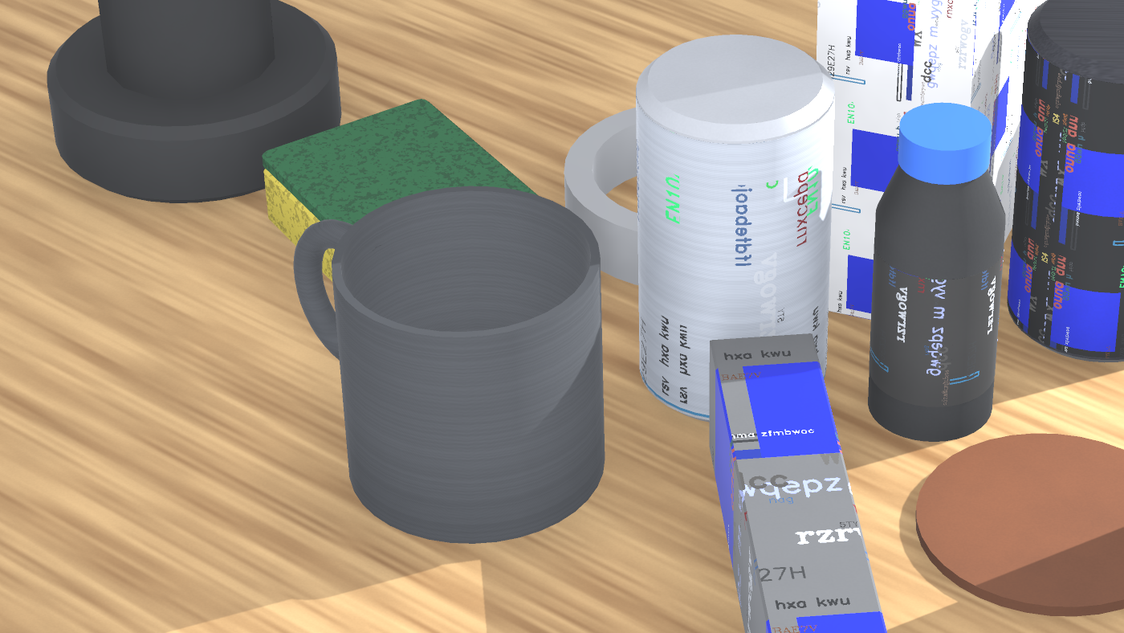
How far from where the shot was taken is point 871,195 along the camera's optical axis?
1049 mm

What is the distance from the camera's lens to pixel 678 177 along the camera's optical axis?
976mm

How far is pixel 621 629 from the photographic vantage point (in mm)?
946

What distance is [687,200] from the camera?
979mm

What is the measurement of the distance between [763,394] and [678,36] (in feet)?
1.044

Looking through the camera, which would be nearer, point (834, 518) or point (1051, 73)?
point (834, 518)

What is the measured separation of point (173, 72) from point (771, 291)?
279 millimetres

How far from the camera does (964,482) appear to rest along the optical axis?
996mm

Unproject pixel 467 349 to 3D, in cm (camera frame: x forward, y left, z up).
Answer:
(93.7, 3.0, -1.0)

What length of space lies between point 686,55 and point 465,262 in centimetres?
10.4

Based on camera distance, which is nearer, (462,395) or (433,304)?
(462,395)

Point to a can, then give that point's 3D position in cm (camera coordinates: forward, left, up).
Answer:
(730, 206), at (97.4, -5.5, 3.6)

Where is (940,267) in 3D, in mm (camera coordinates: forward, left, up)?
(979, -125, 16)

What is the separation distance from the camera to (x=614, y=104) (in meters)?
1.208

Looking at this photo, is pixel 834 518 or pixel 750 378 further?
pixel 750 378

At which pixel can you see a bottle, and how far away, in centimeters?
(937, 279), 98.2 centimeters

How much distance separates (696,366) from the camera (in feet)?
3.333

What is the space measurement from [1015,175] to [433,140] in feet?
0.720

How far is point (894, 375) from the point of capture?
101.1cm
